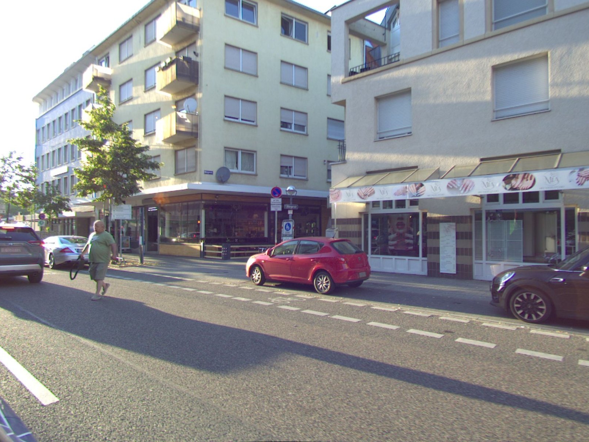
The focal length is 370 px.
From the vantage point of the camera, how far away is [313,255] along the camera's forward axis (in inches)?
382

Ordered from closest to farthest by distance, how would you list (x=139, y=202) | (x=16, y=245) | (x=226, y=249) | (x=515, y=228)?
(x=16, y=245), (x=515, y=228), (x=226, y=249), (x=139, y=202)

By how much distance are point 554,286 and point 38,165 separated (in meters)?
49.3

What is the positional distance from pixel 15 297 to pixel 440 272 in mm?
11717

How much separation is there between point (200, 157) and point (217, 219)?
675 centimetres

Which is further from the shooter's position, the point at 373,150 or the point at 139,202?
the point at 139,202

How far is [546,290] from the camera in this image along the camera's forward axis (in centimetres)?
657

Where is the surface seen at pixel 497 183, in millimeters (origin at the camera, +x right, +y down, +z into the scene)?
(5466, -986, 10003)

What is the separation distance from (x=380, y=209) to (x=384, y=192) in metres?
1.84

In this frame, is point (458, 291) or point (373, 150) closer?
point (458, 291)

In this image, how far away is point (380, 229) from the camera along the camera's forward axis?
16199mm

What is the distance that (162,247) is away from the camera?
23274 mm

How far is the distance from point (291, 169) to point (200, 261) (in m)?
9.11

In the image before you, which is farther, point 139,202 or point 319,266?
point 139,202

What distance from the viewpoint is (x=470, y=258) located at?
38.1ft

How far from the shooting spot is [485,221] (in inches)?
455

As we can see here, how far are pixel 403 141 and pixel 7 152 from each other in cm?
3627

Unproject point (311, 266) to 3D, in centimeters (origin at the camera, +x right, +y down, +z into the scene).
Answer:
(45, 116, 966)

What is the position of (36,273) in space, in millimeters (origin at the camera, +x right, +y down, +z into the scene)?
(-7272, 1431, 10205)

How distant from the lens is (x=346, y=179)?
47.6 ft

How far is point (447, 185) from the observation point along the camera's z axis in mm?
10837

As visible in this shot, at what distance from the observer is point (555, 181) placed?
30.2 ft

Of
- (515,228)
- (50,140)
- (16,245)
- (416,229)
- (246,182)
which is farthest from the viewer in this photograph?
(50,140)
